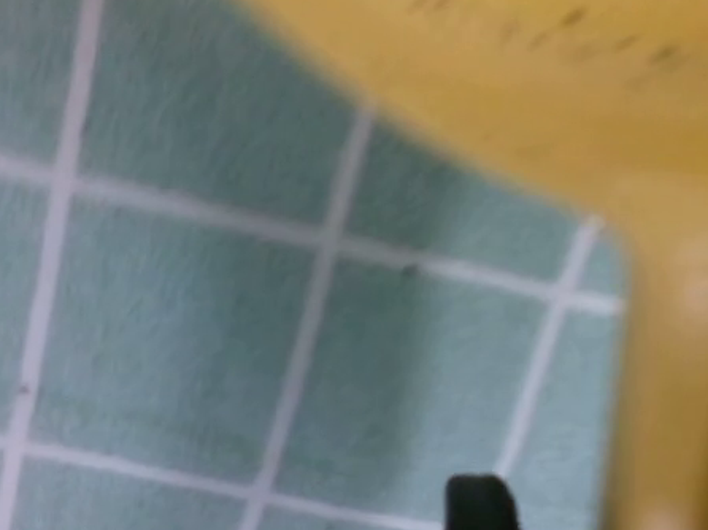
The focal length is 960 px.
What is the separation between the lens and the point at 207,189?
151mm

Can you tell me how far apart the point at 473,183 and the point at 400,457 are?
2.05 inches

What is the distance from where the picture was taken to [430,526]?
0.176 m

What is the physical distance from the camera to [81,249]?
0.504ft

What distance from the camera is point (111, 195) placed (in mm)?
151

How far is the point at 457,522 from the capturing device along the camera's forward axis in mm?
94

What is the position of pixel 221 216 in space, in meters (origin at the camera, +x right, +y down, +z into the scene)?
(-0.021, -0.008, 0.153)

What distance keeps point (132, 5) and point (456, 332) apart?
7.2 centimetres

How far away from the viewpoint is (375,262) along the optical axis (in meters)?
0.157

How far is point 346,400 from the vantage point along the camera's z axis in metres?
0.166

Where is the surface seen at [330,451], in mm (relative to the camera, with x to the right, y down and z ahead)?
(-4, 33, 170)

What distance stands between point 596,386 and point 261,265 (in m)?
0.062

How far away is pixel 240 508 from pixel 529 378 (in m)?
0.057

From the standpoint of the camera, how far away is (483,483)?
0.108m

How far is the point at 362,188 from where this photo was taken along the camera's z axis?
152 mm

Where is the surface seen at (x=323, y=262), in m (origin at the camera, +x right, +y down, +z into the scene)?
(-0.005, 0.000, 0.157)

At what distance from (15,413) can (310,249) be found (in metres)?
0.058

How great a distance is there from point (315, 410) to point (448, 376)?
0.024 m
